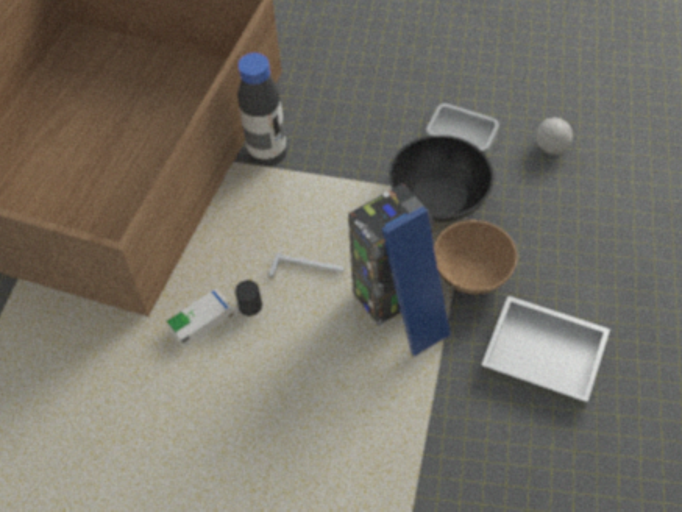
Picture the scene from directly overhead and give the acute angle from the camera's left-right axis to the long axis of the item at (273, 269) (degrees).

14

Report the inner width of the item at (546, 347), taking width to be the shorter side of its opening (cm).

7.3

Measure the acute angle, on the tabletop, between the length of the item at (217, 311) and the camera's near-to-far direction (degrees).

55

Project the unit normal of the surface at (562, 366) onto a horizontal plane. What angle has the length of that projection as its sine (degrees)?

0

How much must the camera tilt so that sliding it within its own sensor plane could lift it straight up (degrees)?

56

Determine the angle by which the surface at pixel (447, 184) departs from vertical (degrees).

89

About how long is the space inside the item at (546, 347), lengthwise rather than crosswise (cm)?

9.5

